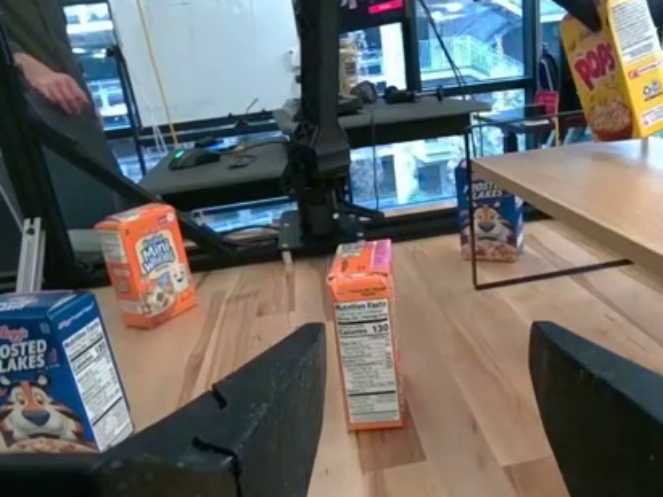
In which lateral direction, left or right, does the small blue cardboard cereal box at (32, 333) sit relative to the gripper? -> left
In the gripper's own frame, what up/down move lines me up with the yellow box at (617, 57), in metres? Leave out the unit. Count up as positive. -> 0.057
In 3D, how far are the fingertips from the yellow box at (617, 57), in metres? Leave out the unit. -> 0.433
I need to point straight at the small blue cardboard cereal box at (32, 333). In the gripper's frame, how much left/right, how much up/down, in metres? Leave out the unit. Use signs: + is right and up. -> [-0.238, -0.111]
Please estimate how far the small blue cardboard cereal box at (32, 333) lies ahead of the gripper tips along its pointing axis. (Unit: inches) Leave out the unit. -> 7.8
